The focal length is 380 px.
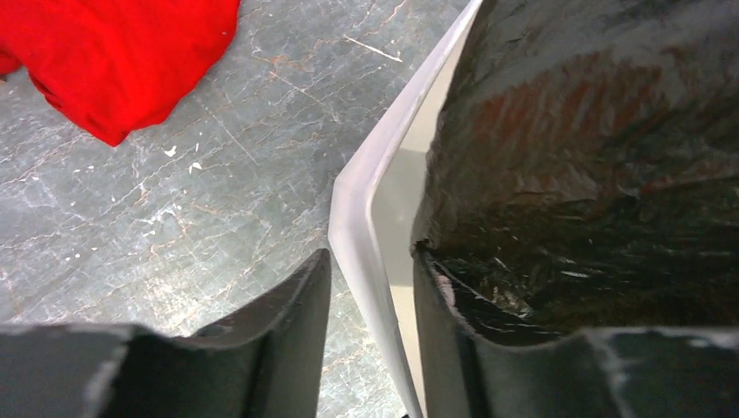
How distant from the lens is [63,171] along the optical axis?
0.319 metres

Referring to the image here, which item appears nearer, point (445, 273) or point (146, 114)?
point (445, 273)

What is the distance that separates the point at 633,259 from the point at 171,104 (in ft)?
1.159

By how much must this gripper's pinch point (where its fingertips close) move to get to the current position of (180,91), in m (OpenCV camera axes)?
(-0.167, -0.122, 0.175)

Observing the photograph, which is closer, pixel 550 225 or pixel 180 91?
pixel 550 225

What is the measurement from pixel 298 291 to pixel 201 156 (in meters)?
0.300

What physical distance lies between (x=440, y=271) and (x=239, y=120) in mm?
310

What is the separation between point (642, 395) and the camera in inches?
1.17

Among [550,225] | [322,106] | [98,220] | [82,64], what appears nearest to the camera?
[550,225]

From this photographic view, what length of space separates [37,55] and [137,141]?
8.8cm

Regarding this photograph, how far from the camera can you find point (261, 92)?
0.370m

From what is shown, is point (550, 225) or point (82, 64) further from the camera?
point (82, 64)

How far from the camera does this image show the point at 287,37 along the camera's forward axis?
0.378 metres

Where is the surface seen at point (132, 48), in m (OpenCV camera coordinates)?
(-0.198, -0.132, 0.303)

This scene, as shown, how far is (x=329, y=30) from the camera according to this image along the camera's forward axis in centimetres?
39.2

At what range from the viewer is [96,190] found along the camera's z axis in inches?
12.85

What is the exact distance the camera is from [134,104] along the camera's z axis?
30.6cm

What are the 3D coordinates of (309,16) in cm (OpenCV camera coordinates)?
(-6.8, -19.9, 38.6)

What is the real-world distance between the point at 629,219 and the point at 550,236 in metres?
0.019

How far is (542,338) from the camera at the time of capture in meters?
0.068

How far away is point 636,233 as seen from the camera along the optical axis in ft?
0.295

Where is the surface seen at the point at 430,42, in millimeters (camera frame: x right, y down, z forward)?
(62, -192, 429)

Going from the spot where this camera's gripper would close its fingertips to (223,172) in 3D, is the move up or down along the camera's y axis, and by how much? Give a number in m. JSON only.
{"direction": "up", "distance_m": 0.055}

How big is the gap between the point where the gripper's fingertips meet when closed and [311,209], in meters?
0.246

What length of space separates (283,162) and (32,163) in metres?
0.206

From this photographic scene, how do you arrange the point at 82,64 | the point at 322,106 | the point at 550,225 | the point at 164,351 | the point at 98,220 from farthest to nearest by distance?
the point at 322,106 > the point at 98,220 > the point at 82,64 > the point at 550,225 > the point at 164,351

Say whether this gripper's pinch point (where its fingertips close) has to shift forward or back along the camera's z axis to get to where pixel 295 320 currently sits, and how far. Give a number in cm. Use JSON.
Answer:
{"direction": "back", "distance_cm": 6.7}
